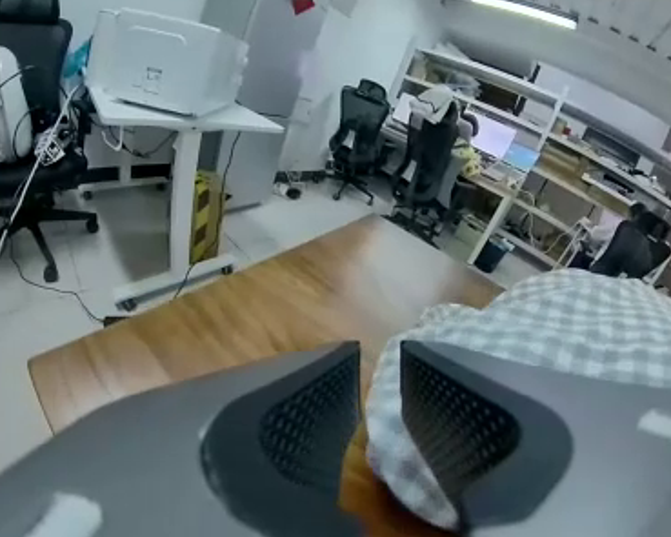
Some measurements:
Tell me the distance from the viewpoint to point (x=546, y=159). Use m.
Its depth is about 2.11 meters.
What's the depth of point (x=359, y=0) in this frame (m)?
It's about 1.52 meters away.
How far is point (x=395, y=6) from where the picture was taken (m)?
I'd estimate 1.82 meters.
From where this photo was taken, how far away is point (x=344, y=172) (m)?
Point (x=344, y=172) sits about 2.59 meters away.
